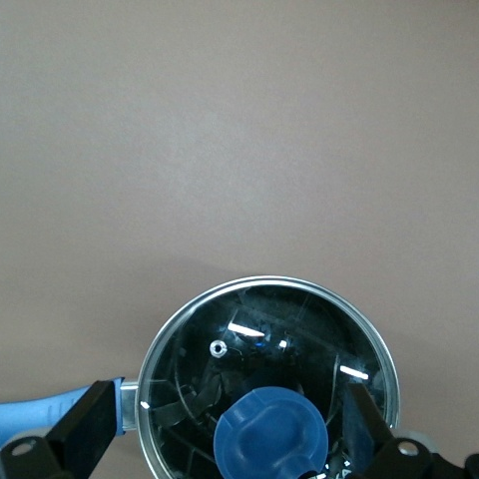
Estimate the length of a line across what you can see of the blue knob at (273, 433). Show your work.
True size ≈ 6.1 cm
Edge pixels: (215, 433), (326, 433)
Apparent size = 326 − 215 = 111 px
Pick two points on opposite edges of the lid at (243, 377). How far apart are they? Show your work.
True size ≈ 17.4 cm
Edge pixels: (139, 378), (395, 376)
Apparent size = √((395 − 139)² + (378 − 376)²) = 256 px
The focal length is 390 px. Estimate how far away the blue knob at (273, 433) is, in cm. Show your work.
Distance = focal length × true size ÷ apparent size = 390 × 6.1 ÷ 111 = 21.4 cm
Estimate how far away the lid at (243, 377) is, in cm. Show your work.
Distance = focal length × true size ÷ apparent size = 390 × 17.4 ÷ 256 = 26.5 cm
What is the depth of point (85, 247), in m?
0.334
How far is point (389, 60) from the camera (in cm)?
34.0
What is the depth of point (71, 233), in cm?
33.4
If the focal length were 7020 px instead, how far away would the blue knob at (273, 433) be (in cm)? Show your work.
Distance = focal length × true size ÷ apparent size = 7020 × 6.1 ÷ 111 = 385.8 cm
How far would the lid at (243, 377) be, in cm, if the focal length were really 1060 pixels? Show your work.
Distance = focal length × true size ÷ apparent size = 1060 × 17.4 ÷ 256 = 72.0 cm
